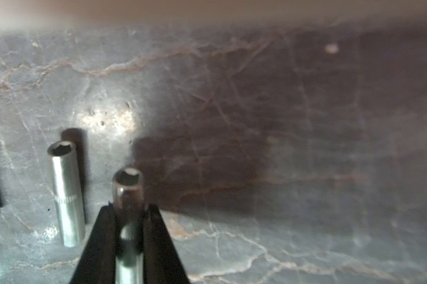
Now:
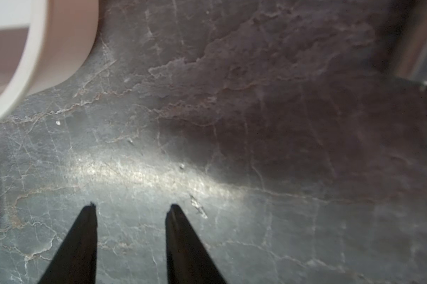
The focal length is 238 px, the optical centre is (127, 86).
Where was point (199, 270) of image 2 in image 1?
on the gripper
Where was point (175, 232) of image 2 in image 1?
on the gripper
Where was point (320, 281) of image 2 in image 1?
out of view
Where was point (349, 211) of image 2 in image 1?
out of view
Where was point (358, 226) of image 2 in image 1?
out of view
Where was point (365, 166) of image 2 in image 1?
out of view
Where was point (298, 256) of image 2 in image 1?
out of view
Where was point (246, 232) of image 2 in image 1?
out of view
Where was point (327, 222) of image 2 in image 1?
out of view
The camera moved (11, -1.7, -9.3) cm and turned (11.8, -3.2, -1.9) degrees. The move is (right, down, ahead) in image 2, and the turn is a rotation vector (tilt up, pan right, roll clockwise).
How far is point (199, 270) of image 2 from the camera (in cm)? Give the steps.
In image 1: it moves with the camera, so can't triangulate
Estimated depth: about 6.3 cm
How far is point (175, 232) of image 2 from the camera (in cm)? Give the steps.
In image 1: it moves with the camera, so can't triangulate
Estimated depth: about 7.8 cm
